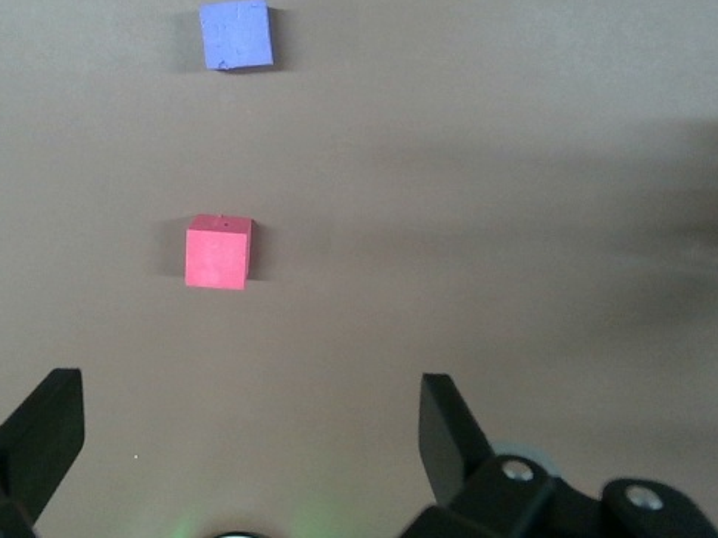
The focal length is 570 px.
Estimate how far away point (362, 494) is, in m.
0.69
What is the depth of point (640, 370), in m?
0.65
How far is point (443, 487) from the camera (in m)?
0.13
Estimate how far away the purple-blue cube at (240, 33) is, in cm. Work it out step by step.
Physical span ~ 6.1 cm
Edges: (203, 37), (269, 31)
Span in pixels = sqrt((269 - 203)**2 + (37 - 31)**2) = 66 px
Depth = focal length * physical span / span in pixels = 570 * 6.1 / 66 = 52.7 cm
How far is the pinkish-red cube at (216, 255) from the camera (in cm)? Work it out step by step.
Physical span ~ 7.3 cm
Edges: (214, 287), (220, 217)
Span in pixels = sqrt((220 - 214)**2 + (287 - 217)**2) = 70 px
Depth = focal length * physical span / span in pixels = 570 * 7.3 / 70 = 59.4 cm
